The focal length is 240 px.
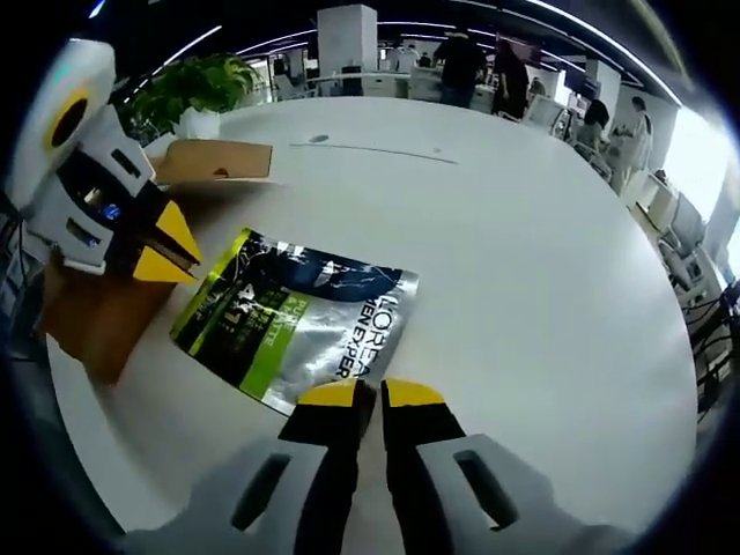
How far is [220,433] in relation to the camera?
0.102 metres

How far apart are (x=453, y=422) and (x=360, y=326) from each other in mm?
94

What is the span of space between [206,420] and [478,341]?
0.182 m

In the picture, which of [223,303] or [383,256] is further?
[383,256]

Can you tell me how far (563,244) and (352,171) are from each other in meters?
0.272

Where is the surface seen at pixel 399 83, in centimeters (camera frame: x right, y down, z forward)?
(34.7, -225.7, 224.1)

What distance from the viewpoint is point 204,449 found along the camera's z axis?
9.2cm

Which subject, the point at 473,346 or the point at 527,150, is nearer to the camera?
the point at 473,346

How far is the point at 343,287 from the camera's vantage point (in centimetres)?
16.9

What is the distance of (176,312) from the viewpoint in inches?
6.14

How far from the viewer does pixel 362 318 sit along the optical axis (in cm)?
15.4

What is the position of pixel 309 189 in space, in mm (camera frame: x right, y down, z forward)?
(-72, -99, 268)

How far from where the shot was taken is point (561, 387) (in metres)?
0.113

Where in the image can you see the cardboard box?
[110, 312]

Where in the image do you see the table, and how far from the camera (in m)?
(522, 266), 0.185 m

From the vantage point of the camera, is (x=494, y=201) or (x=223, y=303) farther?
(x=494, y=201)

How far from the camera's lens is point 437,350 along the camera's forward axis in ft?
0.461

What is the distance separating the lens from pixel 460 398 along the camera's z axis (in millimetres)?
120

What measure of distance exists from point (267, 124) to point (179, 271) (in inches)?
24.14
